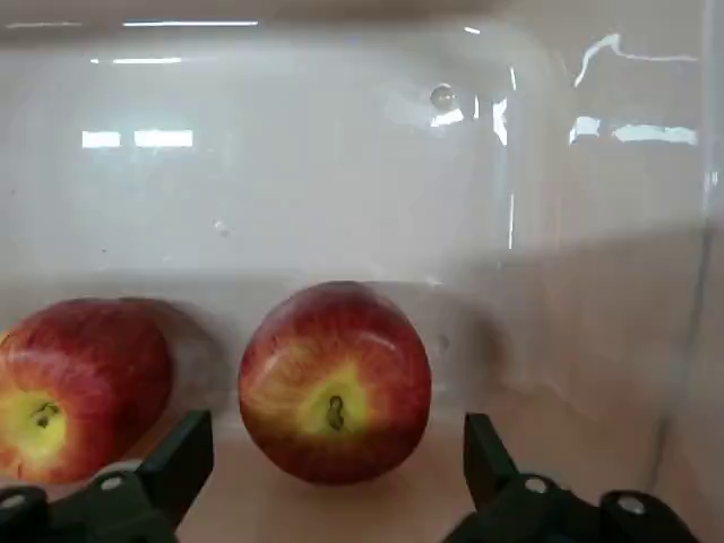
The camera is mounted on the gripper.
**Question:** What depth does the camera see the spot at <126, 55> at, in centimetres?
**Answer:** The spot at <126, 55> sits about 19.3 centimetres away.

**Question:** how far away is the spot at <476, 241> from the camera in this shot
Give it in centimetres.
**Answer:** It's roughly 20.5 centimetres from the lens.

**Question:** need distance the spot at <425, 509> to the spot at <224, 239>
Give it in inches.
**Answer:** It's about 5.9 inches.

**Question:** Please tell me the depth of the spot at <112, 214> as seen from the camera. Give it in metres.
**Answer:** The camera is 0.204 metres from the spot at <112, 214>.

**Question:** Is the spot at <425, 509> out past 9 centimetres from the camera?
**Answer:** yes

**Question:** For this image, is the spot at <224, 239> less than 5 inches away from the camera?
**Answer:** no

